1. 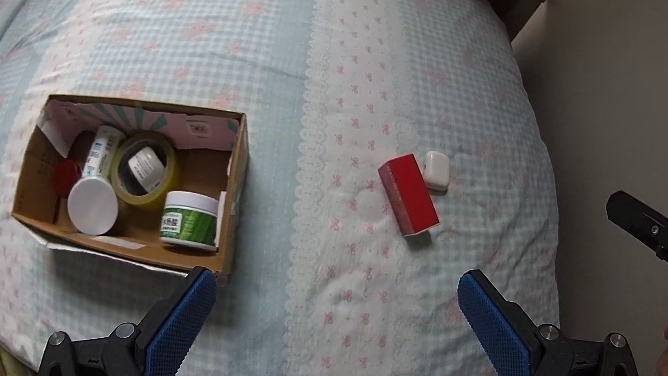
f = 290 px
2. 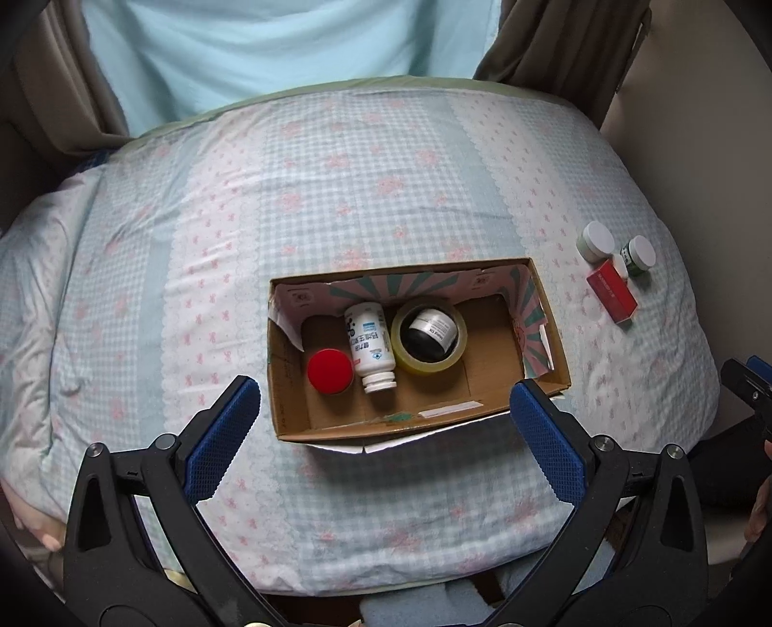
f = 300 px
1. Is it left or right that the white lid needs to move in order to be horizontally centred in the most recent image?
left
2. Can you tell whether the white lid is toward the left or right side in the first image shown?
left
